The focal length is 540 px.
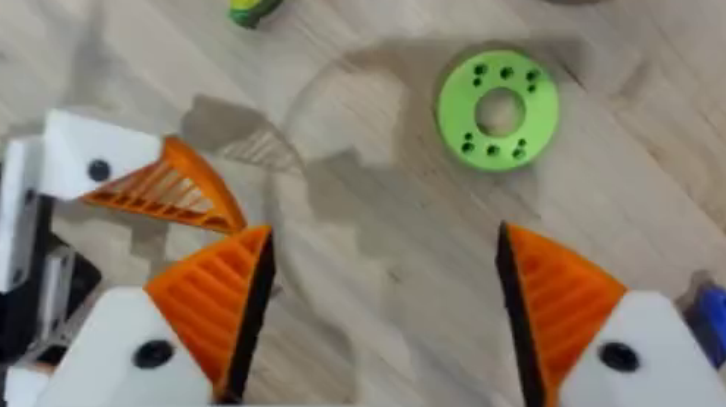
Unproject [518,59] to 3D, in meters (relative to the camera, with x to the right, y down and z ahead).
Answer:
(0.111, -0.103, 0.383)

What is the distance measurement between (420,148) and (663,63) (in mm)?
192

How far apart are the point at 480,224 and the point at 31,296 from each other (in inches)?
12.19

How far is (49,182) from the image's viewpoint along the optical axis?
9.88 inches

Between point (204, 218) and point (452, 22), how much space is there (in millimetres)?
242

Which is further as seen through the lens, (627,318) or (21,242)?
(21,242)

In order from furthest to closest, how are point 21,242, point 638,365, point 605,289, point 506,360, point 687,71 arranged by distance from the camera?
point 506,360 → point 687,71 → point 21,242 → point 605,289 → point 638,365

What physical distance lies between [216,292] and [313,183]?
286 millimetres

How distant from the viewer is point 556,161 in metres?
0.42

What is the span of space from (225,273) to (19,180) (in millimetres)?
141

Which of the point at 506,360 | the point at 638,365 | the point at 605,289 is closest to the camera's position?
the point at 638,365

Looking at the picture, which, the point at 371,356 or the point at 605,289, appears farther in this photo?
the point at 371,356

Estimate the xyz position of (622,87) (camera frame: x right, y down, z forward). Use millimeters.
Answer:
(196, -88, 404)

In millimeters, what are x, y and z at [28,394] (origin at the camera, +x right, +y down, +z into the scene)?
(-170, 97, 273)

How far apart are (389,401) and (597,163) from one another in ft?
0.88

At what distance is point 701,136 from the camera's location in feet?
1.35

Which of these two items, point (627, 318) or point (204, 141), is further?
point (204, 141)

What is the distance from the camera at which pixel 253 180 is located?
0.43m

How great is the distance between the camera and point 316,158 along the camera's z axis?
426 mm

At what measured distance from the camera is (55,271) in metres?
0.30

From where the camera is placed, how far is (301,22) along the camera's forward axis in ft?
1.32

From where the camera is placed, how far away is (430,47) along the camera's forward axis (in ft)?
1.32

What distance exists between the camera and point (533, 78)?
0.40m
